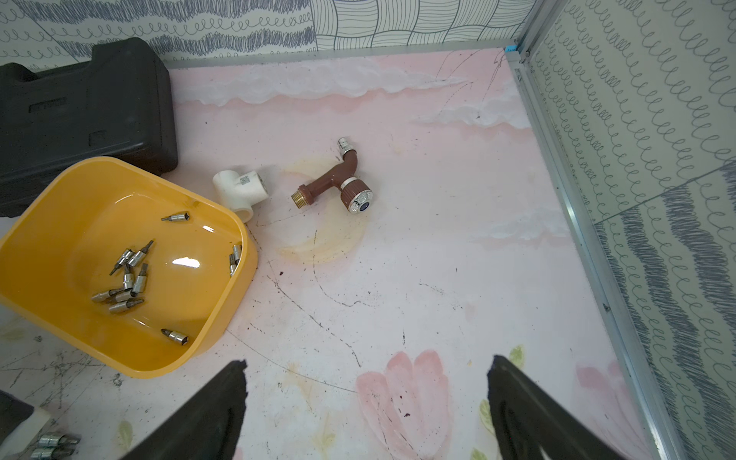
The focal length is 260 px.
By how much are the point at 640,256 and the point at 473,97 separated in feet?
1.02

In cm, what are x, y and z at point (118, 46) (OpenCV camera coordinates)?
(-34.1, -22.9, 35.6)

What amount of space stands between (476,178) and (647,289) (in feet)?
0.84

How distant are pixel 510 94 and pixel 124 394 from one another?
2.111 feet

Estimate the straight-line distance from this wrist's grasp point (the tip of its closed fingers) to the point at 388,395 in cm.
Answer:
22.9

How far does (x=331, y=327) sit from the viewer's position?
30.6 centimetres

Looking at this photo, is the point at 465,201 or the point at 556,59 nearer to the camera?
the point at 465,201

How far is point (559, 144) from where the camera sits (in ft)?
1.47

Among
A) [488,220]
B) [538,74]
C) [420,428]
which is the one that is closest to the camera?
[420,428]

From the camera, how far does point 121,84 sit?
0.34m

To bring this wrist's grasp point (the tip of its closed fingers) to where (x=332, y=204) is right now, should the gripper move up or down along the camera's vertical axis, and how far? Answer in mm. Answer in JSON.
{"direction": "up", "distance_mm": 77}

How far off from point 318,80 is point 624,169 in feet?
1.52

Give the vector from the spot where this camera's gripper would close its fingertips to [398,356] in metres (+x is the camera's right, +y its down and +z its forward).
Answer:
(0.039, 0.092, 0.202)

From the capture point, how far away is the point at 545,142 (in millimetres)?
419

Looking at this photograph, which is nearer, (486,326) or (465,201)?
(486,326)

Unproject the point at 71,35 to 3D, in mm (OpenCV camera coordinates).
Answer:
(-461, -276, 403)

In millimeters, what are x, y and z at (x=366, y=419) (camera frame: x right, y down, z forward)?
(2, 196, 277)

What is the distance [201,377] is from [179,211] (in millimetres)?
196

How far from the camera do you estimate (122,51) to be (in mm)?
353

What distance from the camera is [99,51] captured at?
353mm

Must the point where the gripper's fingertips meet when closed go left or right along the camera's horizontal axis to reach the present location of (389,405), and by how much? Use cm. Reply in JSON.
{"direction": "right", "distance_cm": 2.7}

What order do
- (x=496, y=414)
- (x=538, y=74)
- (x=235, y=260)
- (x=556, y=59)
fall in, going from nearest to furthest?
(x=496, y=414) → (x=235, y=260) → (x=556, y=59) → (x=538, y=74)

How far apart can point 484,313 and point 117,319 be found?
1.420 ft

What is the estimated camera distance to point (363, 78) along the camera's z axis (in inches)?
17.02

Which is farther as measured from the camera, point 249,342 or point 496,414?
point 249,342

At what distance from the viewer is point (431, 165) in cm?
38.0

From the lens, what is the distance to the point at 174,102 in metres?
0.41
